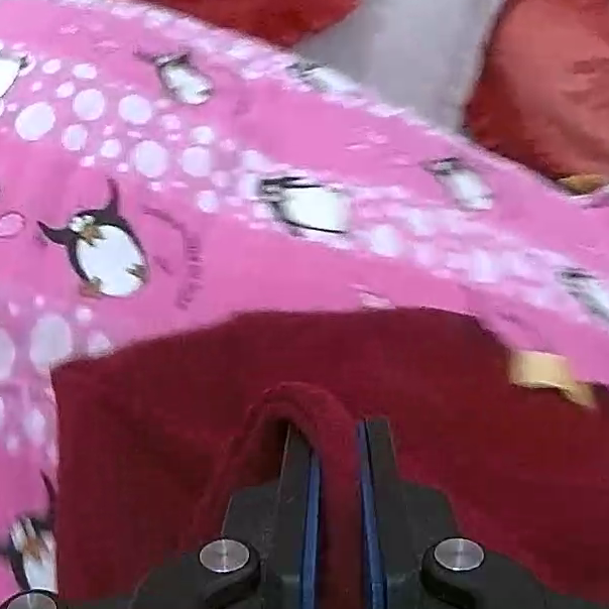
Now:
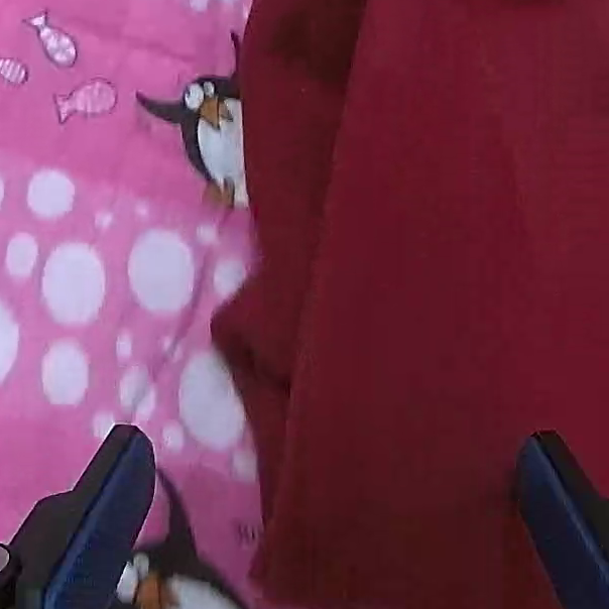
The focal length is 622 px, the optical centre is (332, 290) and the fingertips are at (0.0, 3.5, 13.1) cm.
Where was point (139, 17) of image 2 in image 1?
out of view
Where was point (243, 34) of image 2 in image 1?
[52, 476]
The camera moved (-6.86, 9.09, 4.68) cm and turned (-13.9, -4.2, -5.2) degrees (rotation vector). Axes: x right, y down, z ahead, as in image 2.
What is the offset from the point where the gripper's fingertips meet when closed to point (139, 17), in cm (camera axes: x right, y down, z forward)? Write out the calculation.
Match in image 1: out of view, so can't triangulate
Depth by eye ~ 18.0 cm
Right of the camera ~ -6.2 cm
Down from the camera ~ -8.8 cm
Offset = (right, down, depth) - fingertips = (-6.2, -8.8, 18.0) - (0.0, 3.5, 13.1) = (-6.2, -12.3, 4.9) cm
Would the fingertips close on that exact spot? no
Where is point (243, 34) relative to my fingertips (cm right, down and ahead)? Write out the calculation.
Match in image 1: (52, 476)
Lens distortion: too large to triangulate
Depth by eye ~ 19.2 cm
Right of the camera ~ -2.9 cm
Down from the camera ~ -8.5 cm
Offset = (right, down, depth) - fingertips = (-2.9, -8.5, 19.2) - (0.0, 3.5, 13.1) = (-2.9, -12.0, 6.1) cm
Would the fingertips close on that exact spot? no
